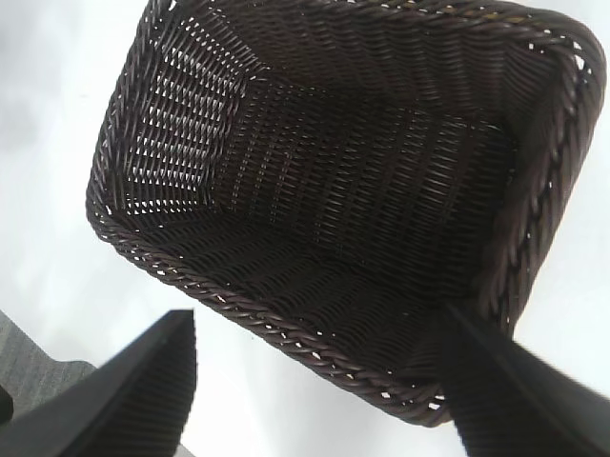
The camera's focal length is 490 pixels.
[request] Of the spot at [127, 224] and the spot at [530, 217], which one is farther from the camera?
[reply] spot at [127, 224]
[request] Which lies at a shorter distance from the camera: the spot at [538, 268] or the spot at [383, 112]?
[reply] spot at [538, 268]
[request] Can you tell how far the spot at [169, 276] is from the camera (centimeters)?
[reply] 29.5
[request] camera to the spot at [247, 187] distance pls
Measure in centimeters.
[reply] 38.7
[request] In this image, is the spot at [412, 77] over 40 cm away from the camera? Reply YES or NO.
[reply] NO
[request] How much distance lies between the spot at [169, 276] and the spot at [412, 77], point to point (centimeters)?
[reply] 19.2
